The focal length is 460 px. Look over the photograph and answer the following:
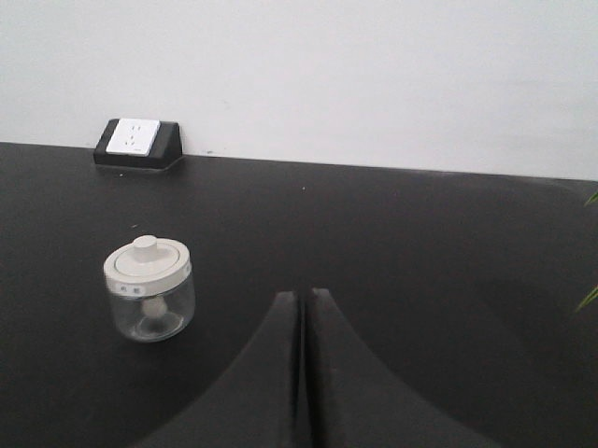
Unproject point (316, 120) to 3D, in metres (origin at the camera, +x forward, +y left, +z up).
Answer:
(0.881, -0.033, 0.169)

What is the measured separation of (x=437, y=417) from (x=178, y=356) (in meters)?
0.42

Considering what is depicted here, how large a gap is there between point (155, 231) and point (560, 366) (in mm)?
525

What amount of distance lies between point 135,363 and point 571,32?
783 mm

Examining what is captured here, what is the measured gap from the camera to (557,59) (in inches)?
29.94

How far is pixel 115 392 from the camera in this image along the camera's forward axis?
41.8cm

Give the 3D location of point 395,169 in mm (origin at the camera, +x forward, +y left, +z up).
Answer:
(880, -184, 76)

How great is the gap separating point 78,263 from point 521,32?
29.47 inches

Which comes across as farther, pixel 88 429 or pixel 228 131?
pixel 228 131

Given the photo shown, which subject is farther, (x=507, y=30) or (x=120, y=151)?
(x=120, y=151)

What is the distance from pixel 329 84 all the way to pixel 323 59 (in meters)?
0.04

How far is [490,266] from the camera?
23.45 inches

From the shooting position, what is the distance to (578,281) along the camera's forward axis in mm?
568

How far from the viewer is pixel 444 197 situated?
0.77 metres

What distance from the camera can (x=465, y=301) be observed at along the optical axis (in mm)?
530

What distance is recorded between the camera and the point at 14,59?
3.083ft

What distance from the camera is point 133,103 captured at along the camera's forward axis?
36.90 inches

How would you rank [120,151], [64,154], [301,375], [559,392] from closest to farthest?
[301,375]
[559,392]
[120,151]
[64,154]

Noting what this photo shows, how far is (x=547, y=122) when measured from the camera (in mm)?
812

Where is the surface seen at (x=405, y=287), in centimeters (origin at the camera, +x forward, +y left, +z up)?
(55.4, -12.7, -9.3)

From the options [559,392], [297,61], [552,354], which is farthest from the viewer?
[297,61]

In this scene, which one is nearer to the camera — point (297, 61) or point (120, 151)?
point (297, 61)

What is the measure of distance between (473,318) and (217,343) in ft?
0.90
